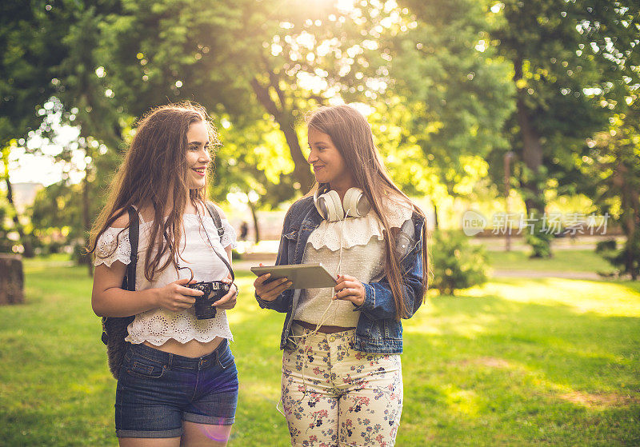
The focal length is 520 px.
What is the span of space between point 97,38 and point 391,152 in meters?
9.29

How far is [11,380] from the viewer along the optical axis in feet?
21.0

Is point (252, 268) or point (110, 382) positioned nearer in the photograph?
point (252, 268)

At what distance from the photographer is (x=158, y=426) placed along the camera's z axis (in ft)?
7.06

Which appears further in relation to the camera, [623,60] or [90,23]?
[90,23]

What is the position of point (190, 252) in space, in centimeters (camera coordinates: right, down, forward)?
(-58, 13, 234)

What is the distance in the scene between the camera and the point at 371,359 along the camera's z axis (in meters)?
2.42

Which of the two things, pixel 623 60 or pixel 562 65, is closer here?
pixel 623 60

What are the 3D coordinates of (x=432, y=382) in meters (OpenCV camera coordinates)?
(1.32, 1.87, 6.17)

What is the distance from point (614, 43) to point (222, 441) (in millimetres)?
5002

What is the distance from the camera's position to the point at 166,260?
7.38 feet

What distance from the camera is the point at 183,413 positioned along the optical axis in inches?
89.5

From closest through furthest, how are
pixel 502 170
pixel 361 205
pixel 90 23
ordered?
pixel 361 205 → pixel 90 23 → pixel 502 170

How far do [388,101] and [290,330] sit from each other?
34.6ft

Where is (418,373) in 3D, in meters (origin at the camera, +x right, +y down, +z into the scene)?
(1.23, 1.87, 6.56)

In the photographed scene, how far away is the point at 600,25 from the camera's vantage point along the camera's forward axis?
17.2 feet

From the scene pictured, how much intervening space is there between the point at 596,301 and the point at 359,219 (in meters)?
7.62

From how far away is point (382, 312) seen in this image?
7.69 ft

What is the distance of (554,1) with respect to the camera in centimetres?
763

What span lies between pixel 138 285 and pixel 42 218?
85.6 ft

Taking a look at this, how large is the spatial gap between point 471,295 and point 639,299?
25.9 feet

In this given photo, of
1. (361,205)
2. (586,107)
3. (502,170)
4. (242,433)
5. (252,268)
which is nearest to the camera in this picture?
(252,268)

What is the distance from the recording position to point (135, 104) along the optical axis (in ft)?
40.9
